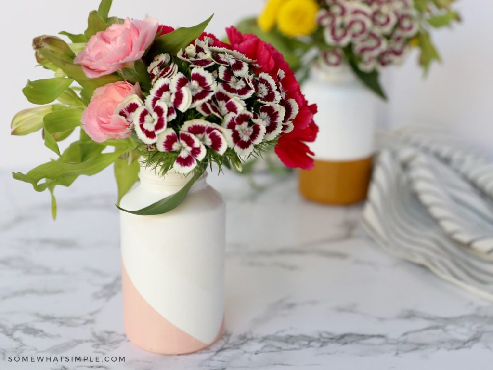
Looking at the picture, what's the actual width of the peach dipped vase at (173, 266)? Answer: To fit around the peach dipped vase at (173, 266), the fingers should spread 7 centimetres.
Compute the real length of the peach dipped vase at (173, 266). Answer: The span of the peach dipped vase at (173, 266) along its longest direction is 12 centimetres.
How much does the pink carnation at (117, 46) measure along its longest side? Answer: At full length, the pink carnation at (117, 46) measures close to 5 centimetres.
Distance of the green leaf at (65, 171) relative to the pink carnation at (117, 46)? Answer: The segment joining the pink carnation at (117, 46) and the green leaf at (65, 171) has a length of 10 centimetres.
